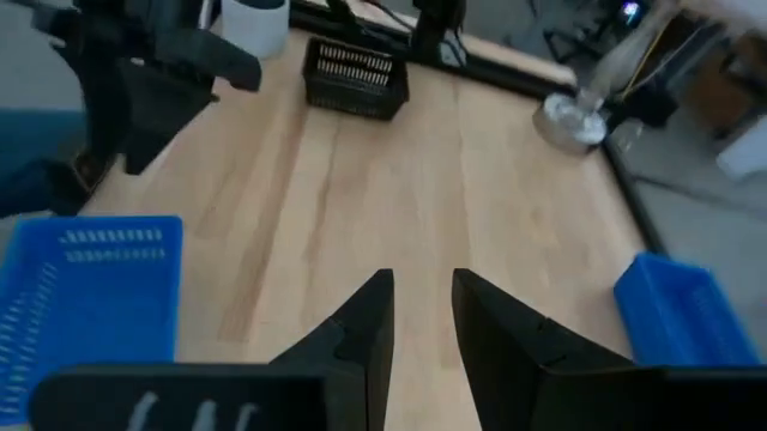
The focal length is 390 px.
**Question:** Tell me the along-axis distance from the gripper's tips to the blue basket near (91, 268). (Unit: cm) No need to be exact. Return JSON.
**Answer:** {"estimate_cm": 21}

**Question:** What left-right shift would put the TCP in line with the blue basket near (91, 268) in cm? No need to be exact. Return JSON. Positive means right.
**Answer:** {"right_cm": -27}

